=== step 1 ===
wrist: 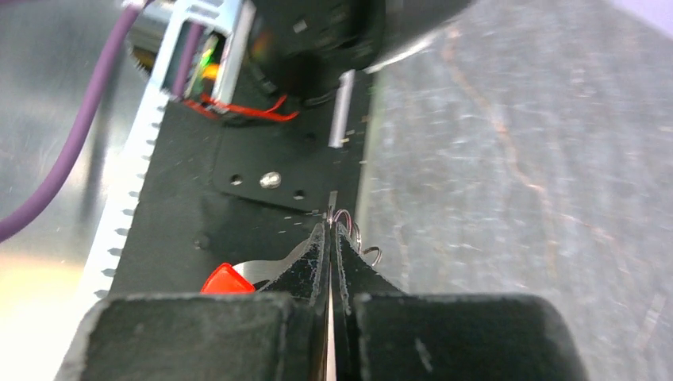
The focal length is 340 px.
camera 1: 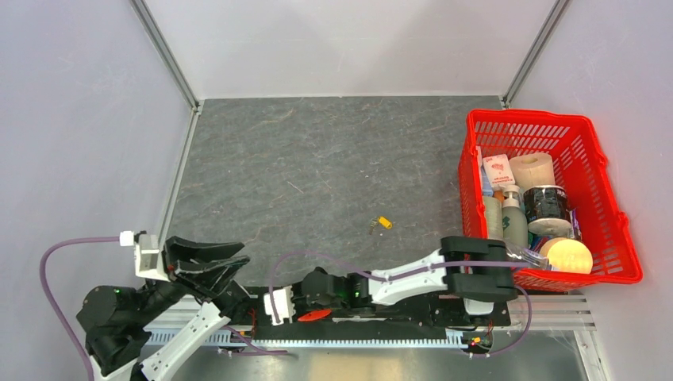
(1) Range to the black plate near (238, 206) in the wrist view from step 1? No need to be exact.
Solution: 20 centimetres
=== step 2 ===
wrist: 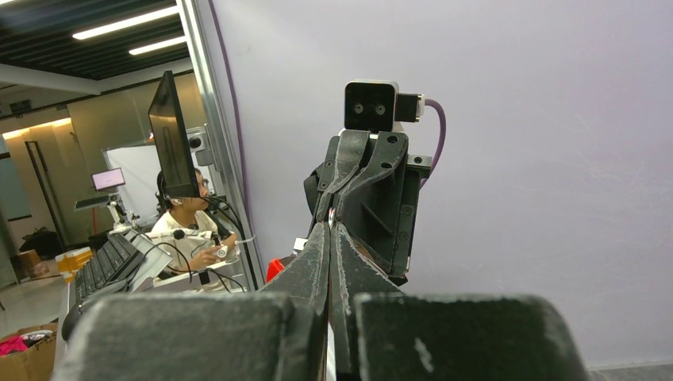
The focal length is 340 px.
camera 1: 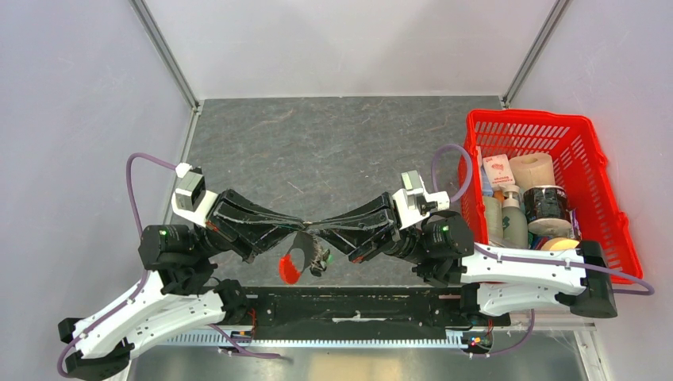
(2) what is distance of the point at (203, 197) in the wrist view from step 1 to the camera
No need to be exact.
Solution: 20 centimetres
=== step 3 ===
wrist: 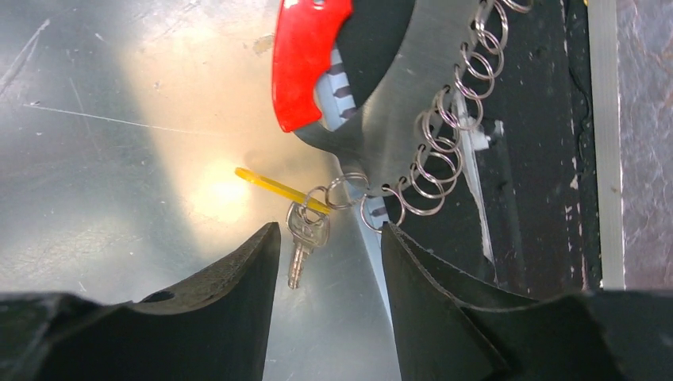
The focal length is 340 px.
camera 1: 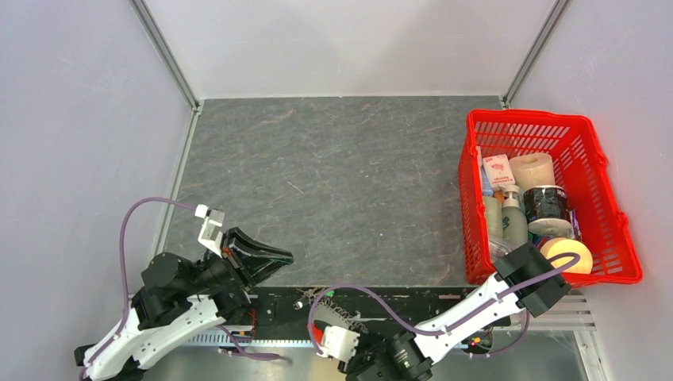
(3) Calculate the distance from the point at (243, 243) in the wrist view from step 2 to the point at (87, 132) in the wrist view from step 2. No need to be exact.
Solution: 512 centimetres
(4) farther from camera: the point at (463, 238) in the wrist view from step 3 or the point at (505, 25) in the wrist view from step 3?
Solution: the point at (463, 238) in the wrist view from step 3
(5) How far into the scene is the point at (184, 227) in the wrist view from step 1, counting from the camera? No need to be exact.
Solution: 19 centimetres
